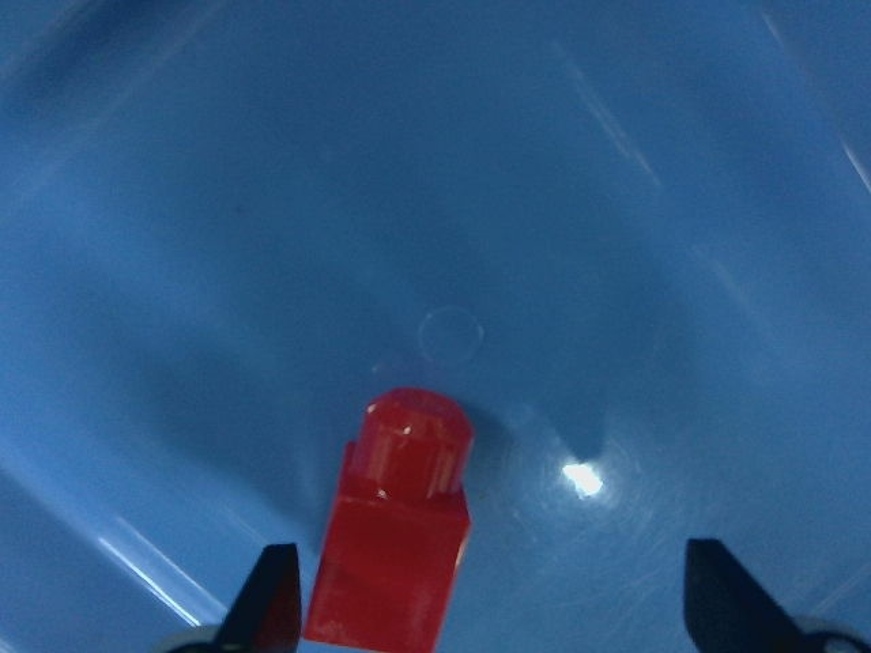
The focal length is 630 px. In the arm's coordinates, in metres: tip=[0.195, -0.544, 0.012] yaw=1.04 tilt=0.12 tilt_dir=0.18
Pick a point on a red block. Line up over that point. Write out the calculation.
Red block: pixel (398, 531)
Going straight down, the gripper lands at: (480, 526)
Error right in the image ≈ -0.023 m
Error up in the image ≈ 0.017 m
Image right, in the arm's axes = (cos(yaw), sin(yaw)) = (cos(1.04), sin(1.04)) = (0.506, 0.862)
Image up, in the arm's axes = (-sin(yaw), cos(yaw)) = (-0.862, 0.506)
Move = error right * image right + error up * image up = -0.023 * (0.506, 0.862) + 0.017 * (-0.862, 0.506) = (-0.026, -0.011) m
Goal = tip + move = (0.195, -0.544) + (-0.026, -0.011) = (0.169, -0.555) m
Length of the move = sqrt((-0.026)^2 + (-0.011)^2) = 0.028 m
Lined up before moving (within 0.02 m)? 0.028 >= 0.02, so no
